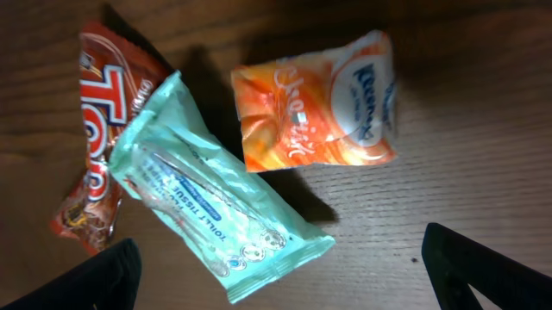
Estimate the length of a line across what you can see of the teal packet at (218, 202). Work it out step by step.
True size ≈ 12.0 cm
Opposite edges: (138, 115), (285, 274)
Size in the image = sqrt((285 - 138)^2 + (274 - 115)^2) = 217 px
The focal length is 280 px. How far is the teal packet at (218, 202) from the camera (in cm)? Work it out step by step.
Distance = focal length * true size / size in the image = 280 * 12.0 / 217 = 15.5 cm
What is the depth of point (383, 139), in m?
0.112
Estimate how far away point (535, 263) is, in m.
0.140
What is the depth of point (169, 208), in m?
0.150
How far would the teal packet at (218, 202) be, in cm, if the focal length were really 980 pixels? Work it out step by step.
Distance = focal length * true size / size in the image = 980 * 12.0 / 217 = 54.2 cm
